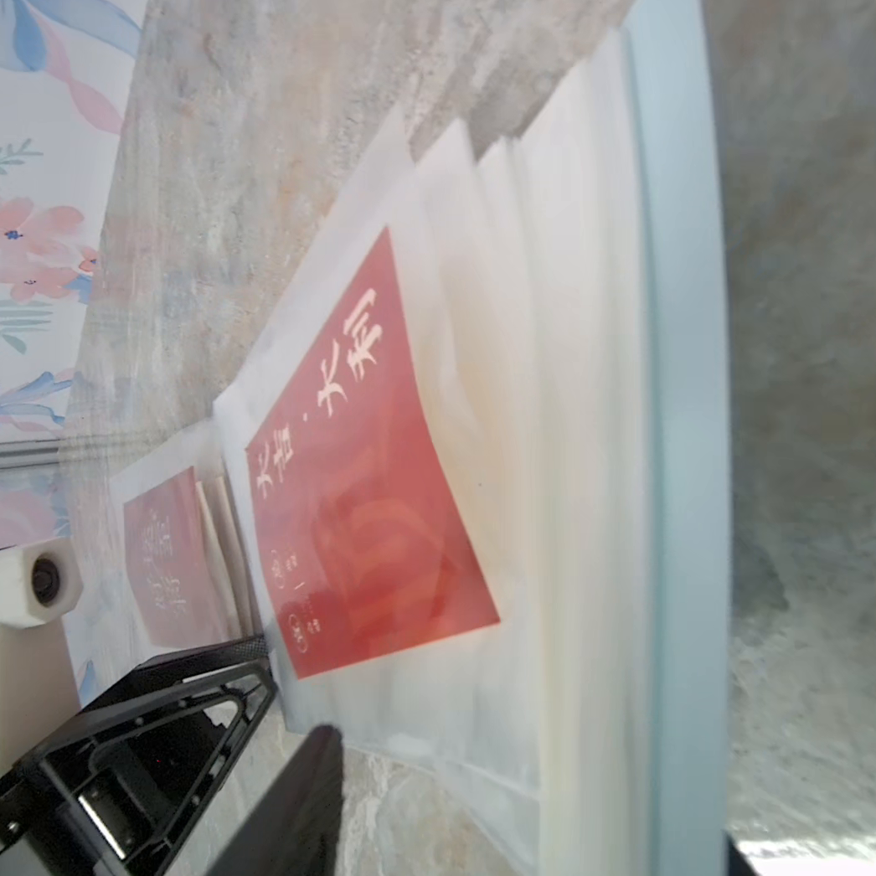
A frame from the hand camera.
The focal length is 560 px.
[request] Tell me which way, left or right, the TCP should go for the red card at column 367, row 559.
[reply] left
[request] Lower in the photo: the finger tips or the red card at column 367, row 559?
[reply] the finger tips
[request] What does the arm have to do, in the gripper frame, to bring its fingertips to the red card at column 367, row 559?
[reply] 0.045 meters left, 0.037 meters down, 0.097 meters forward
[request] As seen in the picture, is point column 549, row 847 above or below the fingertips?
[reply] below
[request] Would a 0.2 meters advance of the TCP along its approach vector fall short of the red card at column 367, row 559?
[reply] no
